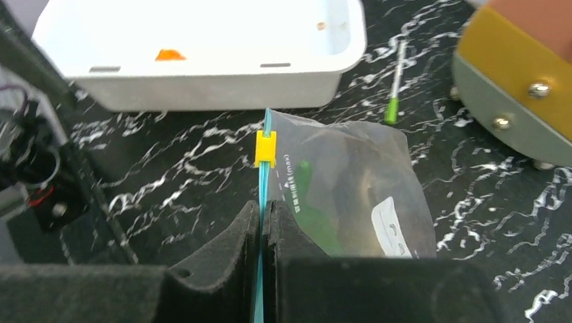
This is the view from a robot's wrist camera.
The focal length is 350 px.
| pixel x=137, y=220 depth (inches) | 20 |
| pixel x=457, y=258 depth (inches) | 18 |
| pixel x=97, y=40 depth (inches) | 21 |
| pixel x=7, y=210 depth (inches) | 20 |
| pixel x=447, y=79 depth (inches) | 22 |
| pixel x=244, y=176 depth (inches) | 20 |
